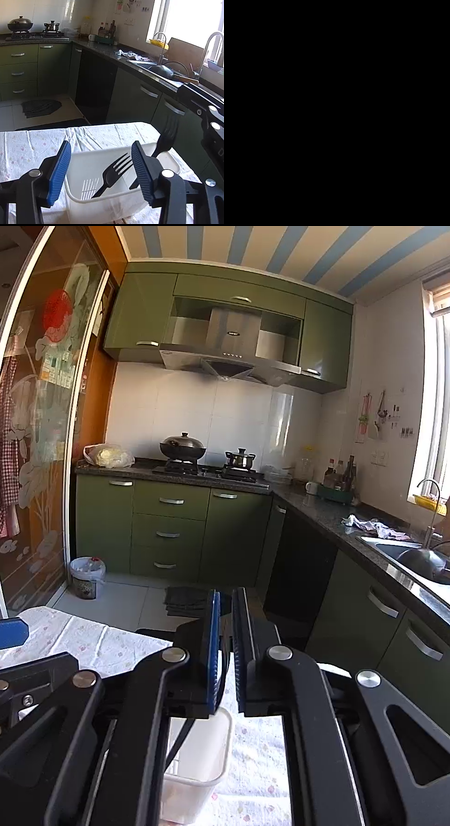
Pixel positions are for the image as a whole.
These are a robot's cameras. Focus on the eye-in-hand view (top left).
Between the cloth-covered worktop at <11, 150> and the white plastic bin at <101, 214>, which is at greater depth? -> the cloth-covered worktop
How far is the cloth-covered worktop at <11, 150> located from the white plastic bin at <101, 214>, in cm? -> 28.2 cm
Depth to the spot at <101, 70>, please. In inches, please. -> 47.1 in
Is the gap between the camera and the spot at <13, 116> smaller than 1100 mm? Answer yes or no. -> no
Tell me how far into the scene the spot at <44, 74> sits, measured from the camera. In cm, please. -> 161.8 cm
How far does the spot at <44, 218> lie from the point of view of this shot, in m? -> 0.206 m
